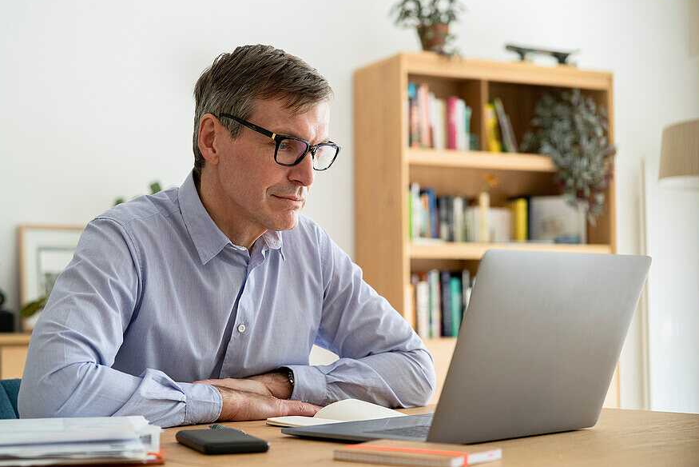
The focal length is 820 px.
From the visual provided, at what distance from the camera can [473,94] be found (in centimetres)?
411

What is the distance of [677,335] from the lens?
14.9 ft

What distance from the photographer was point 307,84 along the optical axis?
1.66m

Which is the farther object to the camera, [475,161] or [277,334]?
[475,161]

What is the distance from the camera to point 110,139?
350 centimetres

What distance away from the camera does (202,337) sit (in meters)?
1.60

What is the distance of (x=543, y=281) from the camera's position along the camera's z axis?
930 millimetres

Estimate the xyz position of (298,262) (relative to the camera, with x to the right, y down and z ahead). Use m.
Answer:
(-0.11, 0.06, 1.81)

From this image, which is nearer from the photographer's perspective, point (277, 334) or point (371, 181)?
point (277, 334)

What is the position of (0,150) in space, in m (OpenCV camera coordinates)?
(-1.42, -0.34, 3.29)

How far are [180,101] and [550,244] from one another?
1940mm

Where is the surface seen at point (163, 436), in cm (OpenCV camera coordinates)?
(-25, 27, 109)

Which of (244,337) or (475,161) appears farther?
(475,161)

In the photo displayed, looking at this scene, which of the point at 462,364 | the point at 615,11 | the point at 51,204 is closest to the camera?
the point at 462,364

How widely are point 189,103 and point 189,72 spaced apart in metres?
0.14

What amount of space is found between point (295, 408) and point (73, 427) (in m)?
0.60

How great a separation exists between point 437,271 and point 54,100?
192 cm

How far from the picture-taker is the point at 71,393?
4.08ft

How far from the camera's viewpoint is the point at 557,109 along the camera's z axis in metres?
4.15

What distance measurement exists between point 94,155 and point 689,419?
280 cm

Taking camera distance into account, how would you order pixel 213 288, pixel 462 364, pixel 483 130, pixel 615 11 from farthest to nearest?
pixel 615 11 > pixel 483 130 > pixel 213 288 > pixel 462 364

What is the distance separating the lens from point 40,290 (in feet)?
10.7

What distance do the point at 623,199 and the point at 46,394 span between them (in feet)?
12.8
